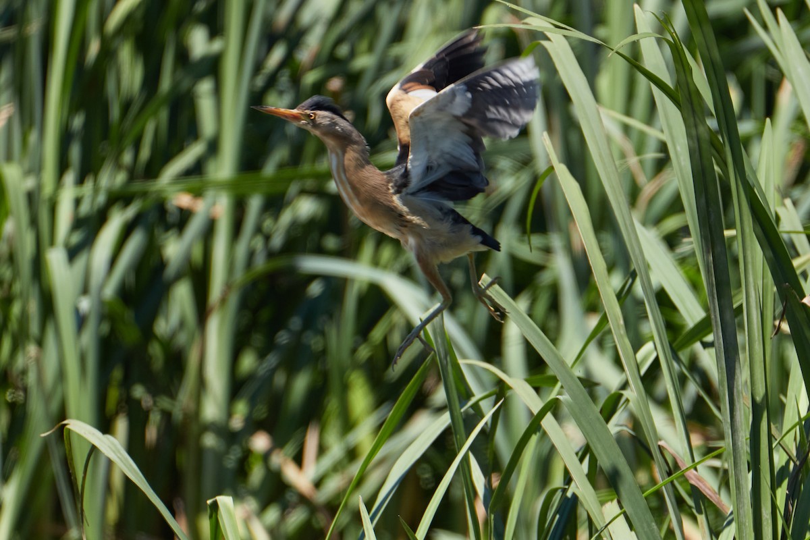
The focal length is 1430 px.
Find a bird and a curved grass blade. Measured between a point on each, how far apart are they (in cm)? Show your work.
Bird: pixel (430, 157), depth ≈ 142.3 cm
Curved grass blade: pixel (533, 201), depth ≈ 126.4 cm
Offset in the image plane ≈ 10.2 cm
Depth offset = 142.3 - 126.4 = 15.9 cm
Distance = sqrt(offset in the image plane^2 + depth offset^2) = sqrt(10.2^2 + 15.9^2) = 18.9 cm
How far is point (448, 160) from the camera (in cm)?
143.3
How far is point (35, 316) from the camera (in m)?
1.85
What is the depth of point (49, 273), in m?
1.85
